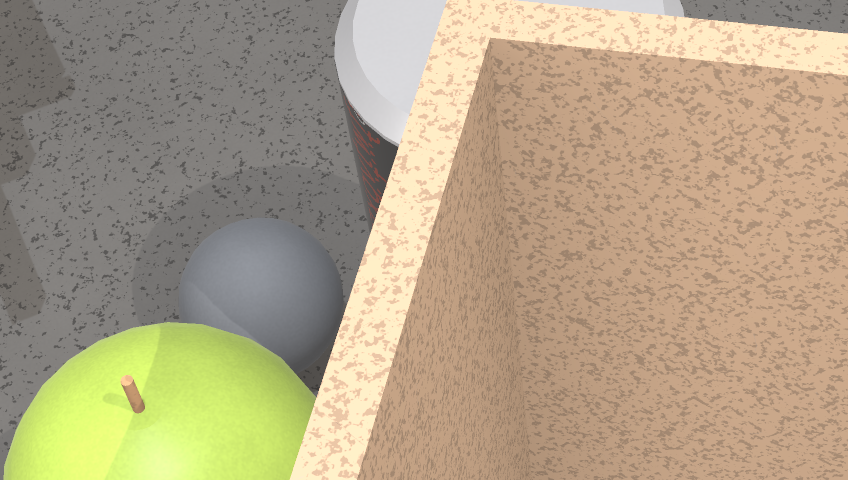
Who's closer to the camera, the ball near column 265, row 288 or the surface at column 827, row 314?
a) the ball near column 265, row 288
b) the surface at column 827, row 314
b
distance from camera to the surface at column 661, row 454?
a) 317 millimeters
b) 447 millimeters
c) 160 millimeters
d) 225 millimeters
a
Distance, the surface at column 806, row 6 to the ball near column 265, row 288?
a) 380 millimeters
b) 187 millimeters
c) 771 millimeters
b
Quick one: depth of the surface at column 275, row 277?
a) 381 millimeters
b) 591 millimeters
a
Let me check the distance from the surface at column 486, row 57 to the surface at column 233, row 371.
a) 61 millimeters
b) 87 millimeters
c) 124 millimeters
c
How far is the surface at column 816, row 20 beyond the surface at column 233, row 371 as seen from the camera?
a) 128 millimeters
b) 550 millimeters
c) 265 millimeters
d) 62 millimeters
a
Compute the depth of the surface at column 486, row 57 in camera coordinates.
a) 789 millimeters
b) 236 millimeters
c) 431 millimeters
b
